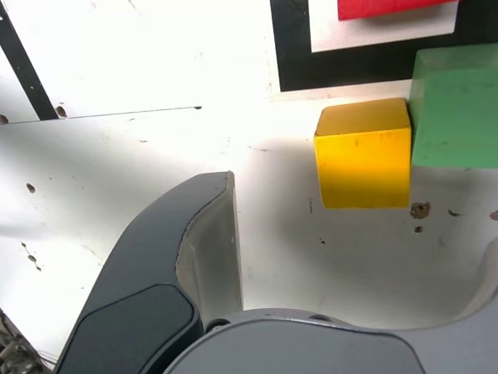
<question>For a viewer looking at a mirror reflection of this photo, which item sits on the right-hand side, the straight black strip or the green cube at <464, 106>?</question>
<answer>the straight black strip</answer>
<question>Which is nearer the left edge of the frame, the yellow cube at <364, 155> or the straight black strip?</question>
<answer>the straight black strip</answer>
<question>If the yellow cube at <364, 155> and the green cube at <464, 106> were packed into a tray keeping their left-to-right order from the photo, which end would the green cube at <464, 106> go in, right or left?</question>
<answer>right</answer>
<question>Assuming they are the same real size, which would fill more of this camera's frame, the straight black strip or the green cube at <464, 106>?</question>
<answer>the green cube</answer>
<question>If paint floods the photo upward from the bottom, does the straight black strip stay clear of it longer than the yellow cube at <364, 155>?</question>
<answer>yes</answer>
